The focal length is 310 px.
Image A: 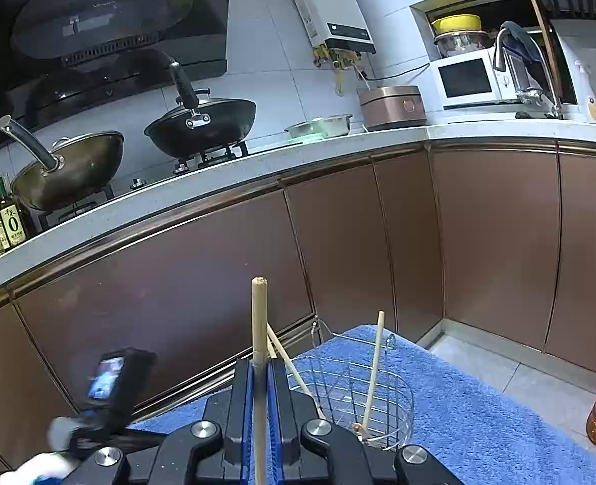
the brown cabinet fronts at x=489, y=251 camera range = 35.3 in
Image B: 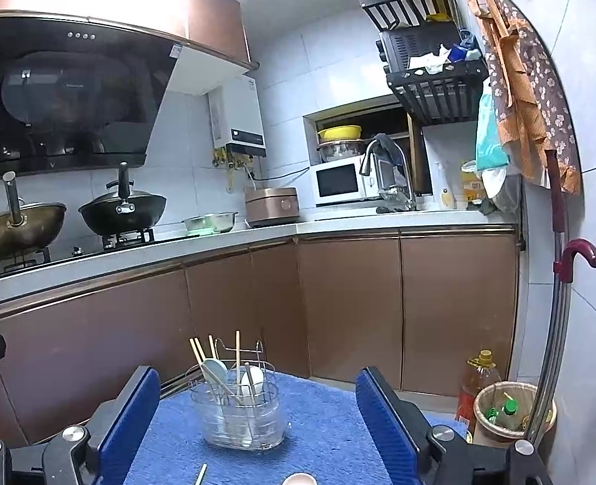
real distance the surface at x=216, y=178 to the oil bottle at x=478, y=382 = 64.6 in
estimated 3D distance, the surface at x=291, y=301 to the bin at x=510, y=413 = 37.5 in
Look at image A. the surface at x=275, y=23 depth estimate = 48.1 in
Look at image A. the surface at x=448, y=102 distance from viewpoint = 50.9 in
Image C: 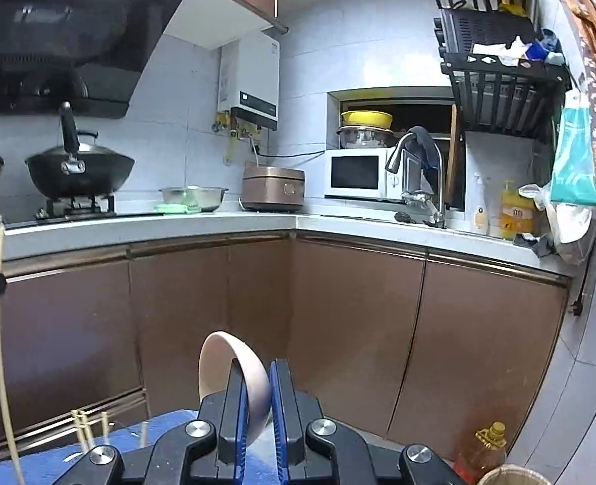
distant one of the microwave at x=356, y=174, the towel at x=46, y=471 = the microwave
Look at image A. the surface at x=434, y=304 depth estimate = 42.7 in
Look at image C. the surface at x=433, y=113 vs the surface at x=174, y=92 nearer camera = the surface at x=174, y=92
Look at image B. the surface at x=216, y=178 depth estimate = 69.0 in
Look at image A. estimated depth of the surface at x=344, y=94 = 57.9 in
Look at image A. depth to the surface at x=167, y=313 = 20.7 in
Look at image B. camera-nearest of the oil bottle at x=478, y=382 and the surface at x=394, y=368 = the oil bottle at x=478, y=382
